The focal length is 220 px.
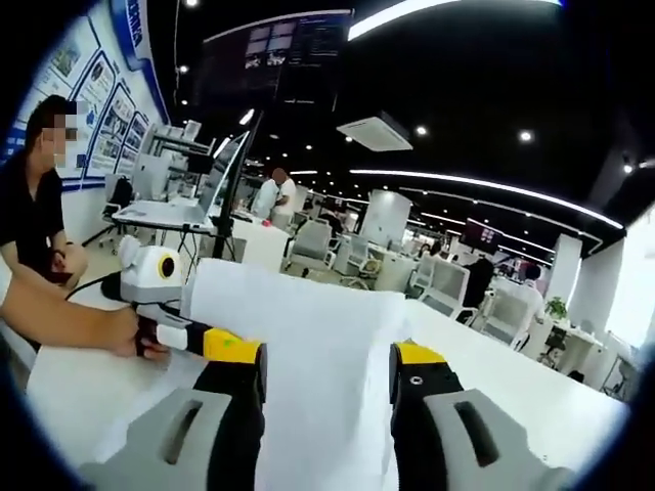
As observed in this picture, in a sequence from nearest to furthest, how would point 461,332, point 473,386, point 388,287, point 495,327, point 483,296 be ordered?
1. point 473,386
2. point 461,332
3. point 495,327
4. point 483,296
5. point 388,287

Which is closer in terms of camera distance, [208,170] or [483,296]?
[483,296]

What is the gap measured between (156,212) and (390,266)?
3.49m

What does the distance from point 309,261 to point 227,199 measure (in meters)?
2.20

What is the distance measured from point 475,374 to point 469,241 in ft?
8.52

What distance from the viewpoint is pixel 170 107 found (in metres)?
3.20

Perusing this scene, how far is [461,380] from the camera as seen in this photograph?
13.45 inches

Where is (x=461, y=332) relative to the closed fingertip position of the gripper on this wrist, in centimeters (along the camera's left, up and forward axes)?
(-47.5, -25.4, 50.8)

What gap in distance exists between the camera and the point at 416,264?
11.867ft

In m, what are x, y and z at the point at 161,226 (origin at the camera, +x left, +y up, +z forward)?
(0.372, 0.049, 0.374)

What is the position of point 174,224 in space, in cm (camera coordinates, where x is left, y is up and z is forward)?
(34.6, 5.4, 39.5)

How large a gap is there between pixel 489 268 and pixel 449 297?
2.126ft

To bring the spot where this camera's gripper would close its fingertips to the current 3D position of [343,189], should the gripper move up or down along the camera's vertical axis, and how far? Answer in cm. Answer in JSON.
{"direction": "up", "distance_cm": 158.2}

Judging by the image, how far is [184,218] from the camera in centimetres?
45.7

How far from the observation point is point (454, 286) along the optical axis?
177.4 cm

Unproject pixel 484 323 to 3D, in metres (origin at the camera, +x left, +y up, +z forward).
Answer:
(-1.633, -0.786, 1.711)

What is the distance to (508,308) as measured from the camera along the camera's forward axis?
4.930 feet

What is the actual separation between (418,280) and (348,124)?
9.022 feet

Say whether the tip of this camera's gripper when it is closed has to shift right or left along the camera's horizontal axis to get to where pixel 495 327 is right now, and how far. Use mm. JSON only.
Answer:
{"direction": "right", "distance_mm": 1689}

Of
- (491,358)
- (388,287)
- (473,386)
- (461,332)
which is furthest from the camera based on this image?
(388,287)

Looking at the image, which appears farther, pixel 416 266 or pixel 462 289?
pixel 416 266

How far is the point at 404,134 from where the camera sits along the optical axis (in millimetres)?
2790

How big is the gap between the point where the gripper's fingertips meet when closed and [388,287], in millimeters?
3658

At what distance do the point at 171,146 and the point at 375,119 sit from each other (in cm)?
467.4

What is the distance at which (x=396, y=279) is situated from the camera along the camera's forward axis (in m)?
3.50

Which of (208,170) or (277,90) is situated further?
(208,170)

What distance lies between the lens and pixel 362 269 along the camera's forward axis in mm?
3501
